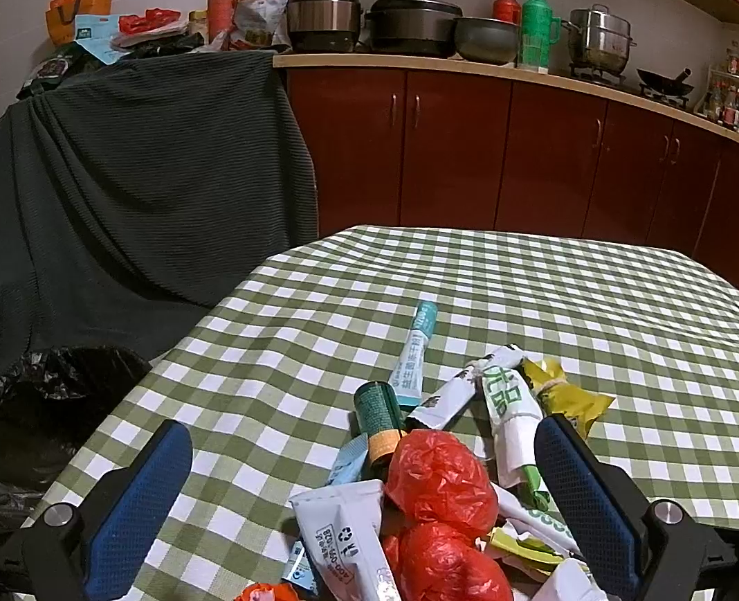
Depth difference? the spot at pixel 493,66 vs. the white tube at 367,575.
I'd say 1.005 m.

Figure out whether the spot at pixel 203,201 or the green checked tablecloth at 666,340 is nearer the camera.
the green checked tablecloth at 666,340

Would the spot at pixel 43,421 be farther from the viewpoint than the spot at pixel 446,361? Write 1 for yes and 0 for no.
1

